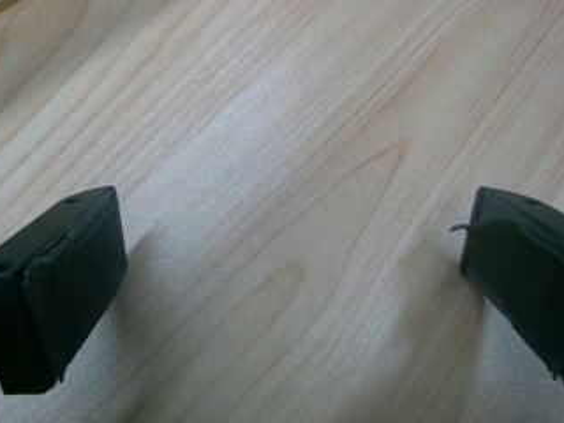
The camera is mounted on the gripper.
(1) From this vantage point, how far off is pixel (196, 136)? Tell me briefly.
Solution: From the lens, pixel (196, 136) is about 4 inches away.
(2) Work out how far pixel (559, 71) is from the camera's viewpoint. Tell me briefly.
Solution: Measured from the camera, pixel (559, 71) is 5 inches away.
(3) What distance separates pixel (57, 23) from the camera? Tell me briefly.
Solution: The camera sees pixel (57, 23) at a depth of 5 inches.
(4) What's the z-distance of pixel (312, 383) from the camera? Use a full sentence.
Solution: As far as I can tell, pixel (312, 383) is 3 inches from the camera.
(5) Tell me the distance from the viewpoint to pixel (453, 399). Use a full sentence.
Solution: From the viewpoint of this photo, pixel (453, 399) is 3 inches away.
